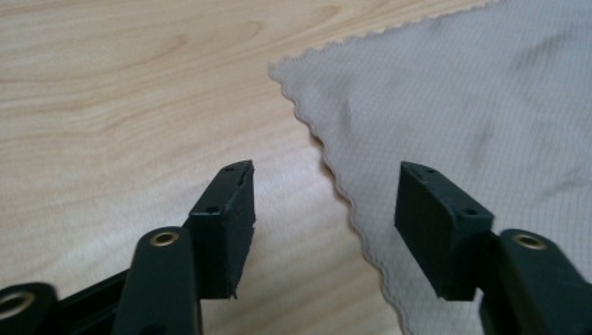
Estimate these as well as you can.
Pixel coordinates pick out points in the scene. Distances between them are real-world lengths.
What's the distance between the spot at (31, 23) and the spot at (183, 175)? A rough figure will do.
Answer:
0.12 m
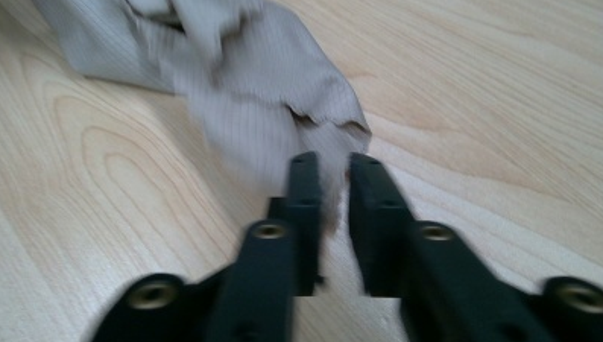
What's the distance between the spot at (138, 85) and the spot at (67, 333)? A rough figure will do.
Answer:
0.12 m
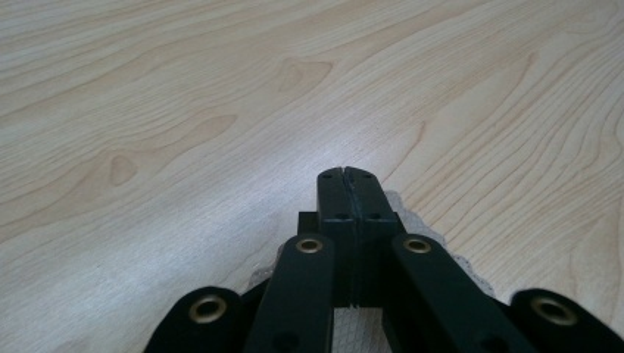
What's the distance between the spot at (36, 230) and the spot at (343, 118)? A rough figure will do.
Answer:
0.15 m
